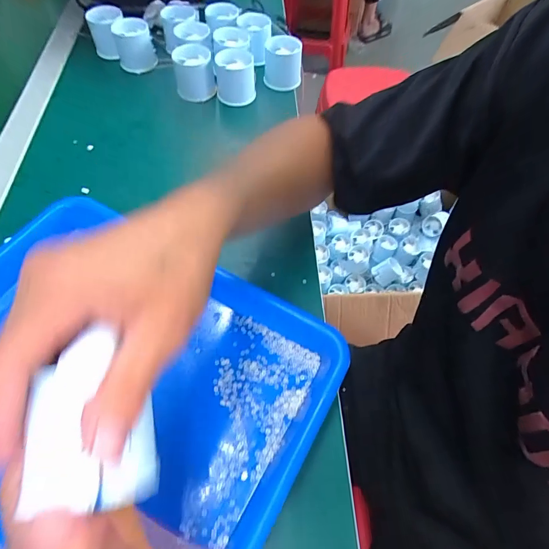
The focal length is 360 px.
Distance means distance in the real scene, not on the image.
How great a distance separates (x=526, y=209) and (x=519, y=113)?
0.178ft

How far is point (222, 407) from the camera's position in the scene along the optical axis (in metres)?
0.300

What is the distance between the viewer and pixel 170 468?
10.76 inches

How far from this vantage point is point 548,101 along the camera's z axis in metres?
0.190

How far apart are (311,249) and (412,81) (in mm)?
178

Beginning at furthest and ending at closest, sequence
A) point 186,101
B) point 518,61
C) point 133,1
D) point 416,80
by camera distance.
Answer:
point 133,1 → point 186,101 → point 416,80 → point 518,61

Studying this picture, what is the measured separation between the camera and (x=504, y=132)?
21.2 cm

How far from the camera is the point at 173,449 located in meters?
0.280

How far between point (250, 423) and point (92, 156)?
15.04 inches

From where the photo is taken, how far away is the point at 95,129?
47.3cm

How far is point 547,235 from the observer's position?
20.6 centimetres

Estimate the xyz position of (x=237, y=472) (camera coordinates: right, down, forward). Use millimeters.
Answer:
(-28, 151, 276)

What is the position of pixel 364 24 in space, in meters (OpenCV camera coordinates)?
(0.377, -1.053, 1.522)

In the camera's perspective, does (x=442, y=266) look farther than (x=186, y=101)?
No

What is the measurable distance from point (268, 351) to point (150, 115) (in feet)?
1.189

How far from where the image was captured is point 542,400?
21.8cm

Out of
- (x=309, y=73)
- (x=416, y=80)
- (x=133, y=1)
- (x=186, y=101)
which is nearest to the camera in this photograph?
(x=416, y=80)

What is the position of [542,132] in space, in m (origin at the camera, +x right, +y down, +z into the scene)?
(0.145, -0.077, 0.196)

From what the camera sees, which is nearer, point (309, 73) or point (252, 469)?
point (252, 469)

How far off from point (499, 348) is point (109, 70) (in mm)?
634

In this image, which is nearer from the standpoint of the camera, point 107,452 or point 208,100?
point 107,452

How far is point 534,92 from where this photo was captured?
19.4cm

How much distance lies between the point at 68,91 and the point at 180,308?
1.661 feet
